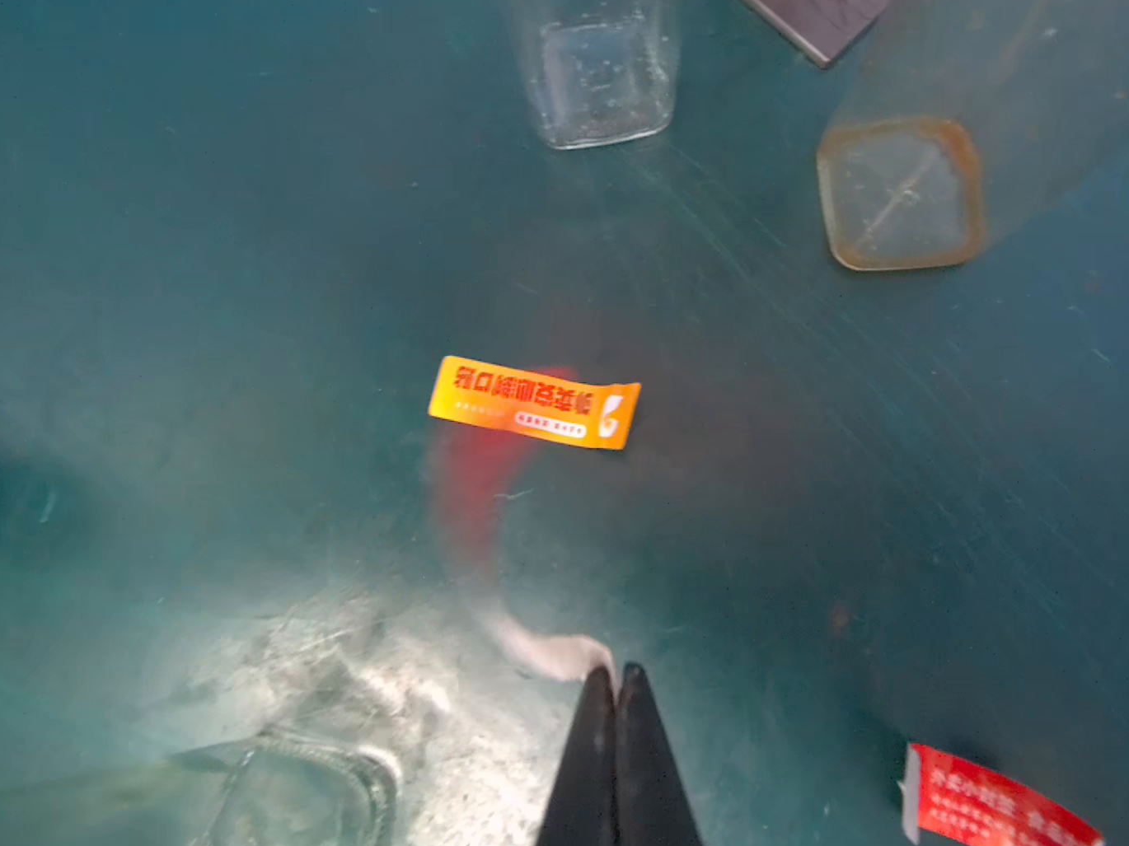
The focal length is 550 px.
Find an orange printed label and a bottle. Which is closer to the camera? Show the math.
Orange printed label: pixel (534, 402), depth ~ 19.8 cm
Bottle: pixel (291, 818), depth ~ 17.7 cm
Depths: 17.7 < 19.8
Answer: bottle
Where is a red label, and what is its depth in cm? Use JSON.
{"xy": [1001, 822], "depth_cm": 15.8}
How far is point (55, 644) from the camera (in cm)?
19.1
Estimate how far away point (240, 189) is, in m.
0.222
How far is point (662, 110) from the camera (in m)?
0.207
